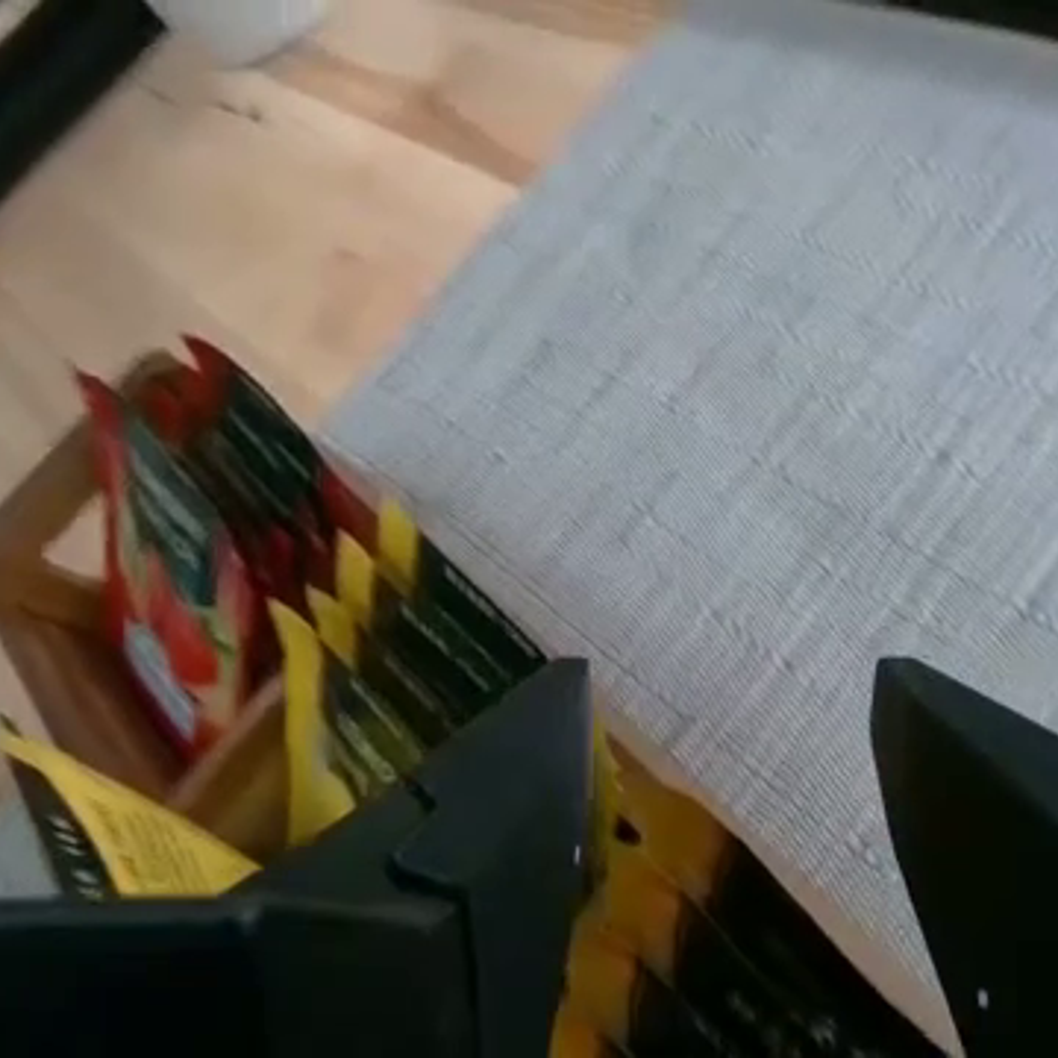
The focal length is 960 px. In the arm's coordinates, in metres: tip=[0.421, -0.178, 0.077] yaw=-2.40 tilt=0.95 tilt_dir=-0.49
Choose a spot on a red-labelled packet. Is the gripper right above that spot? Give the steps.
Red-labelled packet: pixel (180, 592)
Going straight down, the gripper lands at: (904, 832)
Offset right in the picture ≈ -0.120 m
Offset up in the picture ≈ 0.042 m
Picture right, in the arm's axes = (cos(yaw), sin(yaw)) = (cos(-2.40), sin(-2.40)) = (-0.737, -0.675)
Picture up, in the arm's axes = (-sin(yaw), cos(yaw)) = (0.675, -0.737)
Move = offset right × picture right + offset up × picture up = -0.120 × (-0.737, -0.675) + 0.042 × (0.675, -0.737) = (0.117, 0.050) m
Goal = tip + move = (0.421, -0.178) + (0.117, 0.050) = (0.538, -0.128) m
Length of the move = √(0.117² + 0.050²) = 0.127 m
Lined up (within 0.02 m)? 0.127 ≥ 0.02, so no
